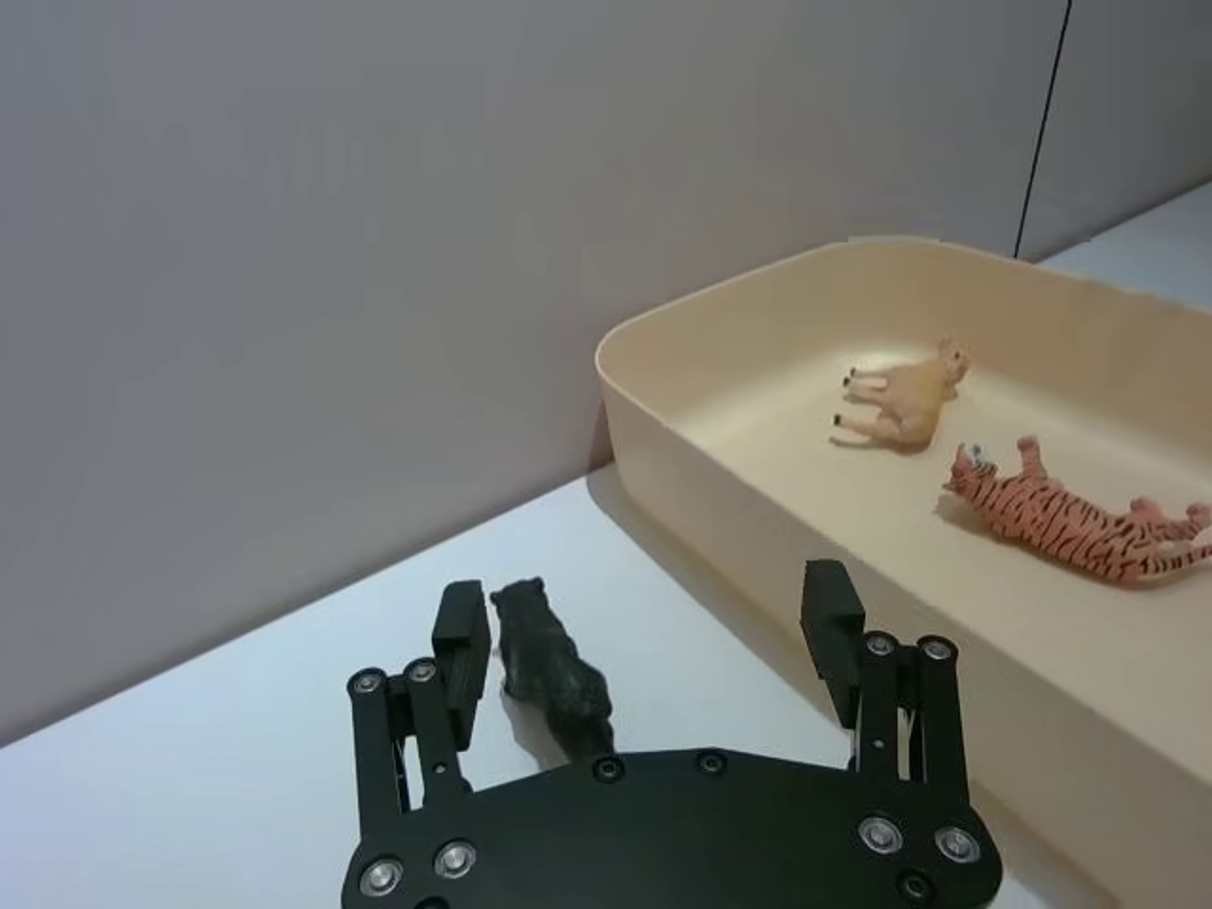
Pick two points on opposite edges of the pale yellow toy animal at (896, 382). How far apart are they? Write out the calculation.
Actual size ≈ 4.9 cm
Edge pixels: (859, 369), (946, 401)
Size in the image = √((946 - 859)² + (401 - 369)²) = 93 px
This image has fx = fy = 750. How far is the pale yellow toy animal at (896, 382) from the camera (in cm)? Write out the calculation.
Depth = focal length × actual size / size in the image = 750 × 4.9 / 93 = 39.5 cm
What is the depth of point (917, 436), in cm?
39.7
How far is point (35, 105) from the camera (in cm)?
21.0
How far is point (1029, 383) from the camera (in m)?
0.420
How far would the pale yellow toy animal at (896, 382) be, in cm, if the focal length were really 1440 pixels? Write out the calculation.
Depth = focal length × actual size / size in the image = 1440 × 4.9 / 93 = 75.9 cm
